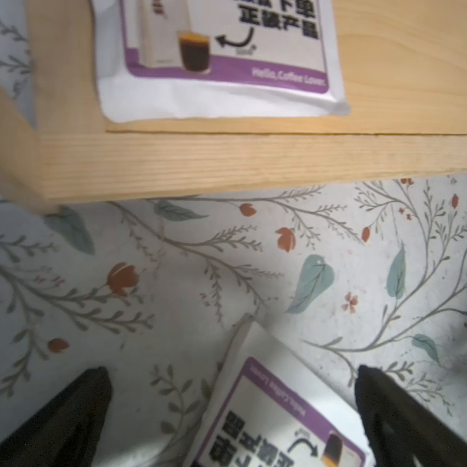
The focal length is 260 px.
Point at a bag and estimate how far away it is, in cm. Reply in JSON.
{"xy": [209, 59], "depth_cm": 9.1}
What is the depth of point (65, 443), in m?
0.077
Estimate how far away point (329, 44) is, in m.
0.112
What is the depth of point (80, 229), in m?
0.101
